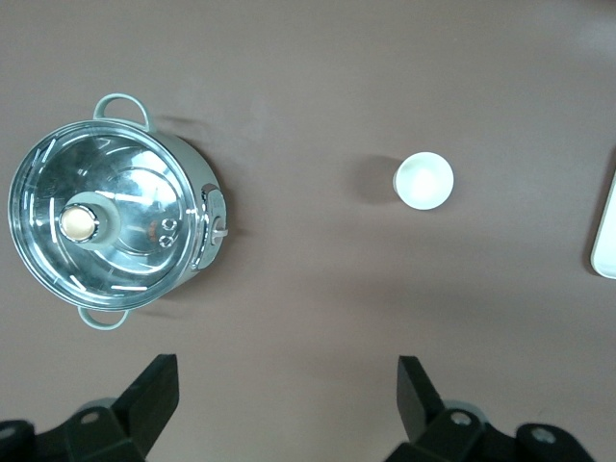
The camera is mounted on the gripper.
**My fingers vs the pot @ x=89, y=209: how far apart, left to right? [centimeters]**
Left: 23.9 cm

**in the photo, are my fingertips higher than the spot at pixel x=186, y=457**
Yes

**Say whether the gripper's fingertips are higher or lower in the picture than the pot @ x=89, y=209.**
Lower

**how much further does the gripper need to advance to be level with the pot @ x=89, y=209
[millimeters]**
258 mm

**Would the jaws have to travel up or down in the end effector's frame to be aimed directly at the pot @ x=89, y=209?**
Up

